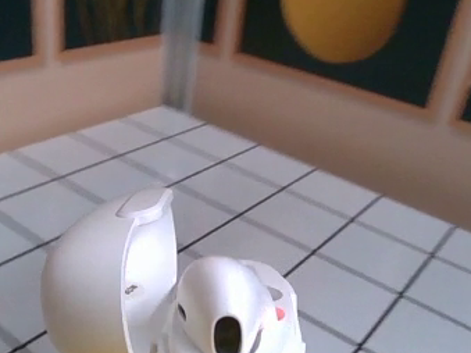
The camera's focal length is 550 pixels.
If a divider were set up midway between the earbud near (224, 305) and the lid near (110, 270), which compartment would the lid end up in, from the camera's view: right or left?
left
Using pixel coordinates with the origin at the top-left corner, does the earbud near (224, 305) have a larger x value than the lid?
yes
